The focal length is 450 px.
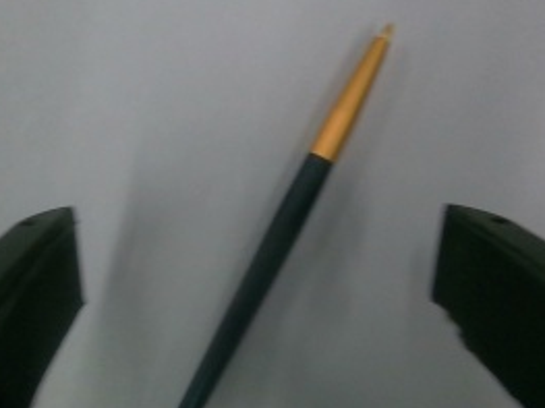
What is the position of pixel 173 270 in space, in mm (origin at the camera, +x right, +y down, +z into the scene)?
(-29, 19, 126)

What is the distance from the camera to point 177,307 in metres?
0.126

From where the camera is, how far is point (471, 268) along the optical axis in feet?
0.295

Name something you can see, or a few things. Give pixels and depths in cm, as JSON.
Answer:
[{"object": "slim pencil", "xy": [270, 249], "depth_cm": 12.5}]

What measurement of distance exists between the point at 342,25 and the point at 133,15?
0.193ft

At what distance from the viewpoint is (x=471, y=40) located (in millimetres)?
134

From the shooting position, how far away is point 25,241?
0.241 ft

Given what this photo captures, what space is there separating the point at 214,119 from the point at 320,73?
1.27 inches

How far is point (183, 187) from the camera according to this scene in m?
0.125

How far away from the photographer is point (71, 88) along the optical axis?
4.75 inches

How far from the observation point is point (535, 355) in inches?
2.96

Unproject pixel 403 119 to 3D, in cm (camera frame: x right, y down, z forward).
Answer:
(3.6, -2.4, 13.2)

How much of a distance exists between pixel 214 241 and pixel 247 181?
19 millimetres

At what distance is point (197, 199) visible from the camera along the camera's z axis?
0.126 metres
